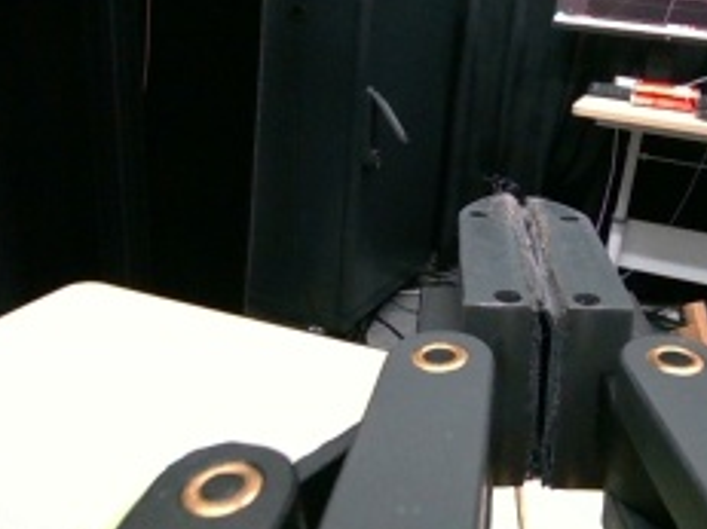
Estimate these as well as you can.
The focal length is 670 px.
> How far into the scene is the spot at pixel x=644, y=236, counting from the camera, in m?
1.76 m
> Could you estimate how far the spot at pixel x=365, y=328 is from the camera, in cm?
193 cm
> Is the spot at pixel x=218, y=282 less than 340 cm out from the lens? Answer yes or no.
yes
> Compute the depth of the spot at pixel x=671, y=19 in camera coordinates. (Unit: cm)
157 cm
